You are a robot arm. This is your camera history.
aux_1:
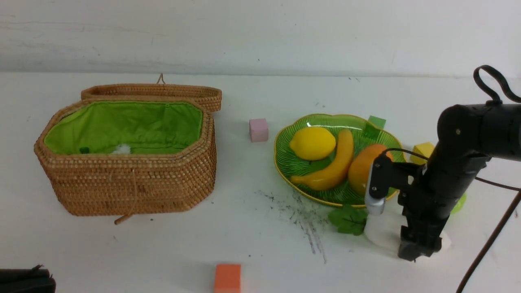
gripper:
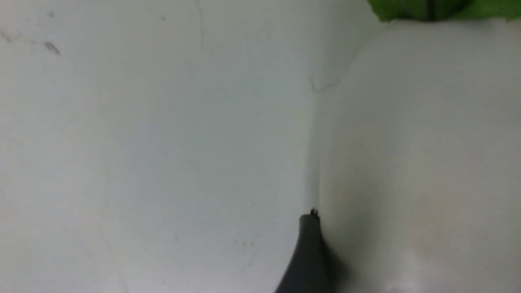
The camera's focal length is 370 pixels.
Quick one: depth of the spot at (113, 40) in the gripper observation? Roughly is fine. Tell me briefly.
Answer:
Roughly 12 centimeters from the viewpoint.
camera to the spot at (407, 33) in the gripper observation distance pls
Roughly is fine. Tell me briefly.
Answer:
Estimated at 10 centimeters.
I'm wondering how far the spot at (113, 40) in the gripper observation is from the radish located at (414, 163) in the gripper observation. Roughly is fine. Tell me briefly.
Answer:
Roughly 10 centimeters in a straight line.
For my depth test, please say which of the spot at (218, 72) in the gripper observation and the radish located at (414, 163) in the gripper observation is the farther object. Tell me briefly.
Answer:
That's the spot at (218, 72) in the gripper observation.
